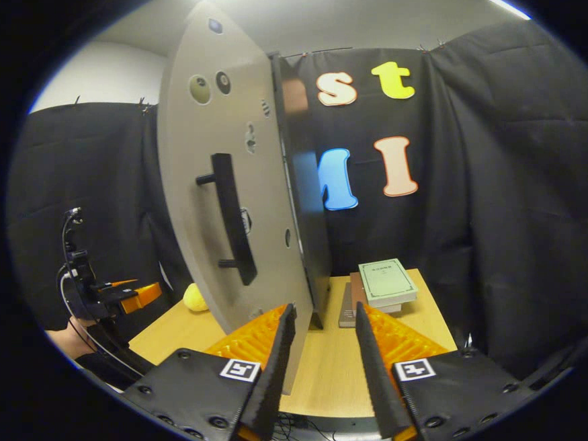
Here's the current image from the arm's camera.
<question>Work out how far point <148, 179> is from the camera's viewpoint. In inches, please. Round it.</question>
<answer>Somewhere near 45 inches.</answer>
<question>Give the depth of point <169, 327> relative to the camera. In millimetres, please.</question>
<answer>753 millimetres or so.</answer>
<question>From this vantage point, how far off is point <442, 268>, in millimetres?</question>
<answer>Roughly 767 millimetres.</answer>
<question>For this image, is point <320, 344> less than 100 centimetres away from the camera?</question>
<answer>yes</answer>
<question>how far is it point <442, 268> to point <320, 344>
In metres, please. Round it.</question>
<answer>The distance is about 0.66 metres.</answer>
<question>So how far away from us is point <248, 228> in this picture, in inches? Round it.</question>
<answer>That's 11 inches.</answer>
